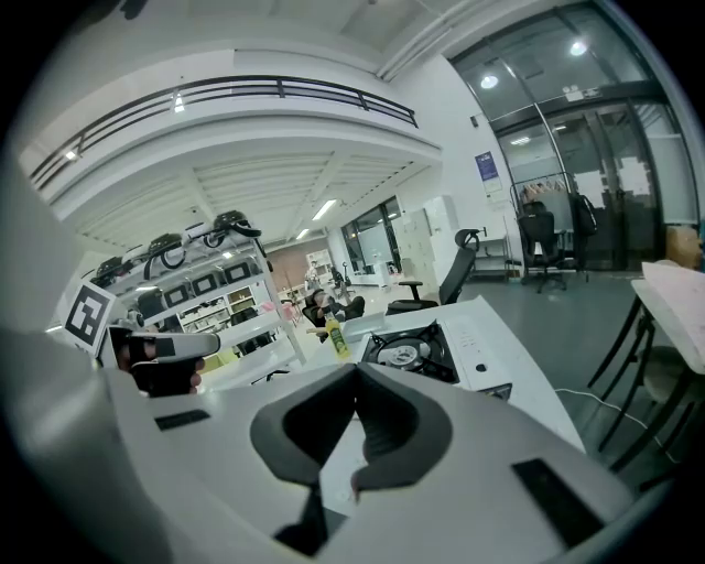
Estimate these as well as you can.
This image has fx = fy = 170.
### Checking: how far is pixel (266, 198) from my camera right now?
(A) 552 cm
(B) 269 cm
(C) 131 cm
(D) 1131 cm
B

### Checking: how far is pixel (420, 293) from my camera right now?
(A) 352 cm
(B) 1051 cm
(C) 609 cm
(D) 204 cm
A

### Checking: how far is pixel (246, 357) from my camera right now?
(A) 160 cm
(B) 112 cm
A

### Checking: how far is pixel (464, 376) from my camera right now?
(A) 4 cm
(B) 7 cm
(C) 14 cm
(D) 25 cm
D

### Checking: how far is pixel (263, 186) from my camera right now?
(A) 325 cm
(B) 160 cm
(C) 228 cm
C

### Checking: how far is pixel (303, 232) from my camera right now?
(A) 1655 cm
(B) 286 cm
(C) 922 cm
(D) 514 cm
D

